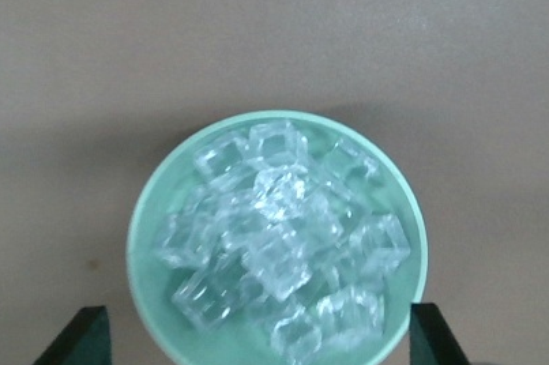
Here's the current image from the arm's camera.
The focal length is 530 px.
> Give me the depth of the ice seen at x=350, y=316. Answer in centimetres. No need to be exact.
25 cm
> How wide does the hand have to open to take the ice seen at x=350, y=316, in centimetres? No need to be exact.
3 cm
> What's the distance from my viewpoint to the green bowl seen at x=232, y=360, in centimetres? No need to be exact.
26 cm
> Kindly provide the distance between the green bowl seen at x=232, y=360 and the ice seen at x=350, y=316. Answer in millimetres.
62 mm
